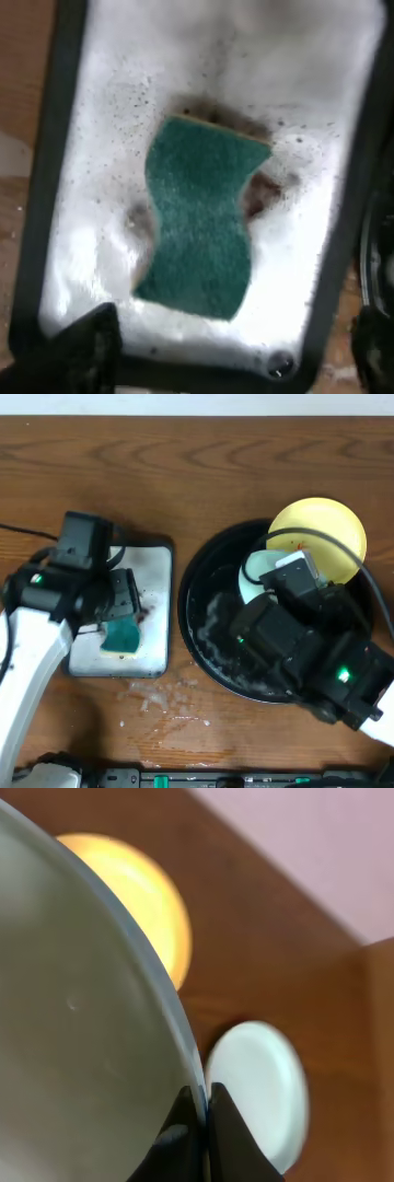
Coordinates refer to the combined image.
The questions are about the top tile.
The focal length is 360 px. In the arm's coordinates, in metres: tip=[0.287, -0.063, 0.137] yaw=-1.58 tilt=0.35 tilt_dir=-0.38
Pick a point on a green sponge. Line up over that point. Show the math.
Green sponge: pixel (201, 214)
Spot straight below the gripper: (207, 227)
Error right in the image ≈ -0.003 m
Error up in the image ≈ 0.009 m
Image right, in the arm's axes = (cos(yaw), sin(yaw)) = (cos(-1.58), sin(-1.58)) = (-0.009, -1.000)
Image up, in the arm's axes = (-sin(yaw), cos(yaw)) = (1.000, -0.009)
Move = error right × image right + error up × image up = -0.003 × (-0.009, -1.000) + 0.009 × (1.000, -0.009) = (0.009, 0.003) m
Target = tip + move = (0.287, -0.063) + (0.009, 0.003) = (0.296, -0.060) m
Length of the move = √(0.009² + 0.003²) = 0.009 m
Lined up to begin with (within 0.02 m)? 0.009 < 0.02, so yes
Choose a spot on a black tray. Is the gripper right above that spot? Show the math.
Black tray: pixel (352, 164)
Spot straight below the gripper: (207, 227)
Error right in the image ≈ 0.098 m
Error up in the image ≈ 0.038 m
Image right, in the arm's axes = (cos(yaw), sin(yaw)) = (cos(-1.58), sin(-1.58)) = (-0.009, -1.000)
Image up, in the arm's axes = (-sin(yaw), cos(yaw)) = (1.000, -0.009)
Move = error right × image right + error up × image up = 0.098 × (-0.009, -1.000) + 0.038 × (1.000, -0.009) = (0.037, -0.098) m
Target = tip + move = (0.287, -0.063) + (0.037, -0.098) = (0.324, -0.161) m
Length of the move = √(0.037² + (-0.098)²) = 0.105 m
Lined up (within 0.02 m)? 0.105 ≥ 0.02, so no
